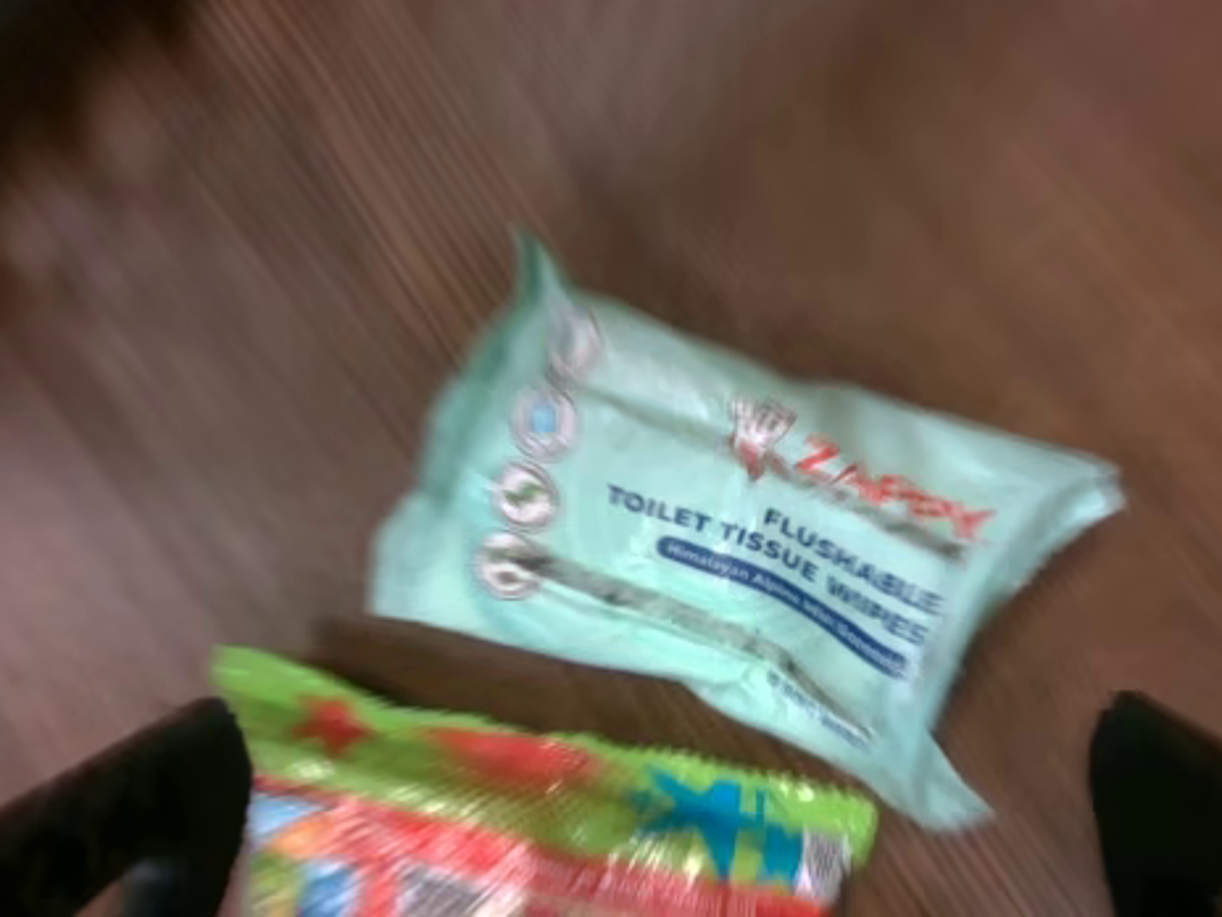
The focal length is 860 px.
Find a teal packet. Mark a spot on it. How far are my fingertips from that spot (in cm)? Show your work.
Where the fingertips would meet: pixel (665, 746), depth ≈ 9.5 cm
Teal packet: pixel (704, 523), depth ≈ 16.4 cm
Ahead = object depth - fingertip depth = 16.4 - 9.5 = 6.9 cm
Right of the fingertips ≈ 0.7 cm
Down from the fingertips ≈ -1.9 cm
Total distance = √(ahead² + right² + down²) = √(6.9² + 0.7² + (-1.9)²) = 7.2 cm
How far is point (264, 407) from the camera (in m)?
0.21
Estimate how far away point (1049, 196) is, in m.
0.18
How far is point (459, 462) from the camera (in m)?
0.17
